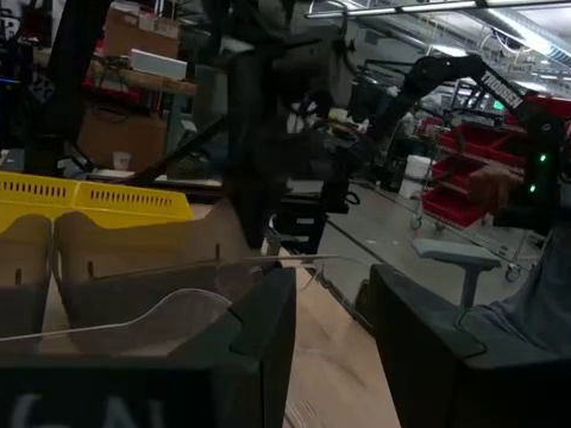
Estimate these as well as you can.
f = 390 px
Distance of the surface at (x=50, y=87) from the lens? Answer in centimetres. Format: JSON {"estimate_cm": 59}
Q: distance between the surface at (x=319, y=80) and the surface at (x=415, y=333)? Answer in centimetres. Format: JSON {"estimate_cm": 34}
Where along the depth axis is the surface at (x=319, y=80), counting from the camera? Answer in centimetres. Format: JSON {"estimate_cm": 37}
At what distance from the camera does the surface at (x=45, y=98) appear? Answer in centimetres. Format: JSON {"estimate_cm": 59}
How far does the camera sit from the surface at (x=452, y=356)? Answer in centimetres. Format: JSON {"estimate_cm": 6}
